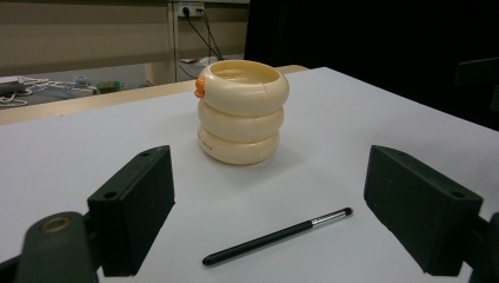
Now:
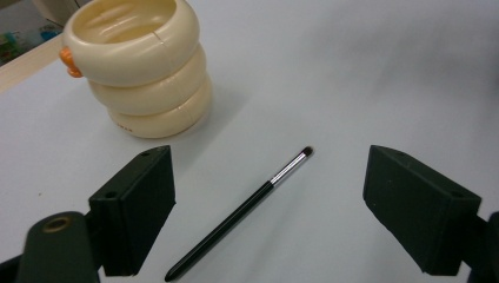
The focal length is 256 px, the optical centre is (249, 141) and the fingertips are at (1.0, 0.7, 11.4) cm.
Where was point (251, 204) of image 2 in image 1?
[290, 233]
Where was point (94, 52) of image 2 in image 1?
[218, 84]
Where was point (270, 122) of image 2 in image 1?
[319, 181]
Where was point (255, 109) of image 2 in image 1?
[309, 169]
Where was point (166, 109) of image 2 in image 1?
[244, 140]
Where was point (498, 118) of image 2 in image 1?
out of view
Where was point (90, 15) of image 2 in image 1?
[218, 68]
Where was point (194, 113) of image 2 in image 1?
[262, 154]
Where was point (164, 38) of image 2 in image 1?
[267, 89]
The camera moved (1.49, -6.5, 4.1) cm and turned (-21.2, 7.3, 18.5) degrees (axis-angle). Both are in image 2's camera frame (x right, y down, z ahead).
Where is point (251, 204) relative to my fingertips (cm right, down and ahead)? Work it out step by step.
Match in image 1: (290, 233)
Lens distortion: small
Corrected for the turn = (290, 233) rotated by (21.2, -7.3, -18.5) degrees = (266, 124)
Parallax in y = 124 - 204 = -80 px
Pixels from centre = 124 - 141 = -17 px
Depth = (focal length × move down - pixels from centre × move ahead) / parallax = (256 × (-6.5) - (-17) × 4.1) / (-80) = (-1664 - (-69.7)) / (-80) = -1594.3 / (-80) = 19.9 cm
Right of the camera = (x - centre x) × depth / focal length = (251 - 249) × 19.9 / 256 = 0.2 cm
Down from the camera = (y - centre y) × depth / focal length = (204 - 141) × 19.9 / 256 = 4.9 cm
From the fingertips = (right, down, depth) - fingertips = (0.2, 4.9, 19.9) - (1.0, 0.7, 11.4) = (-0.8, 4.2, 8.5) cm
Would the fingertips close on that exact spot? no
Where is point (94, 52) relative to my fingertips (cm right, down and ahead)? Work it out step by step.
Match in image 1: (218, 84)
Lens distortion: small
Corrected for the turn = (218, 84) rotated by (21.2, -7.3, -18.5) degrees = (139, -10)
Parallax in y = -10 - 52 = -62 px
Pixels from centre = -10 - 141 = -151 px
Depth = (focal length × move down - pixels from centre × move ahead) / parallax = (256 × (-6.5) - (-151) × 4.1) / (-62) = (-1664 - (-619.1)) / (-62) = -1044.9 / (-62) = 16.9 cm
Right of the camera = (x - centre x) × depth / focal length = (94 - 249) × 16.9 / 256 = -10.2 cm
Down from the camera = (y - centre y) × depth / focal length = (52 - 141) × 16.9 / 256 = -5.9 cm
From the fingertips = (right, down, depth) - fingertips = (-10.2, -5.9, 16.9) - (1.0, 0.7, 11.4) = (-11.2, -6.6, 5.5) cm
Would the fingertips close on that exact spot? no
